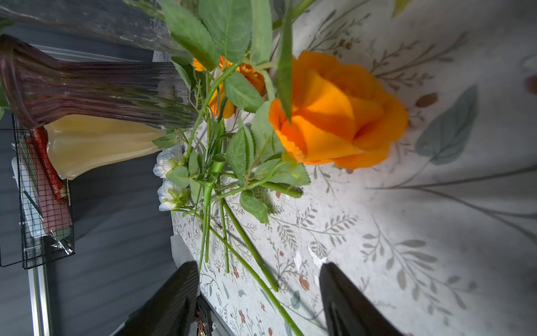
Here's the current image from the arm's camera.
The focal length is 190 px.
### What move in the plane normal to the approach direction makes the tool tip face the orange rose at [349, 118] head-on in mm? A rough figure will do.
38 millimetres to the right, then 68 millimetres up

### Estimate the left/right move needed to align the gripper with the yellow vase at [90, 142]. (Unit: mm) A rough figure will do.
334 millimetres to the left

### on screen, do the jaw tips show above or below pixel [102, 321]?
above

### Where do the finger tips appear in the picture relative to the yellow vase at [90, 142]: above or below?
below

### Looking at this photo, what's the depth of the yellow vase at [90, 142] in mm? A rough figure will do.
366 millimetres

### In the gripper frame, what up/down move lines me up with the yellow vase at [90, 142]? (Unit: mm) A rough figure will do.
41 millimetres down

